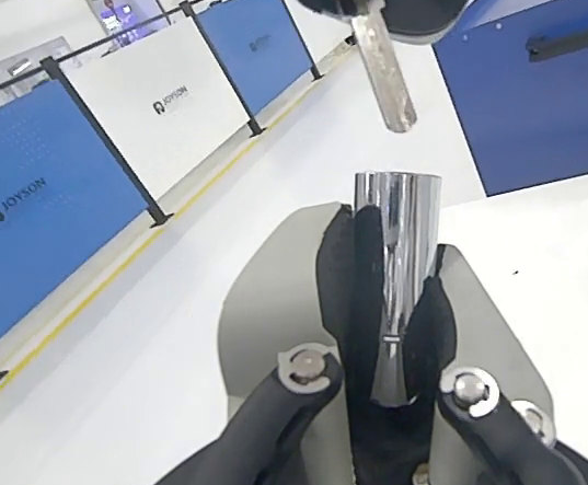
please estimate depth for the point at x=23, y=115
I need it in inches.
128.3 inches
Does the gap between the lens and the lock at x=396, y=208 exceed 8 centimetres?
Yep
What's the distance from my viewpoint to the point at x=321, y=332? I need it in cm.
9.9 centimetres
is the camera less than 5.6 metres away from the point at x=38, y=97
Yep
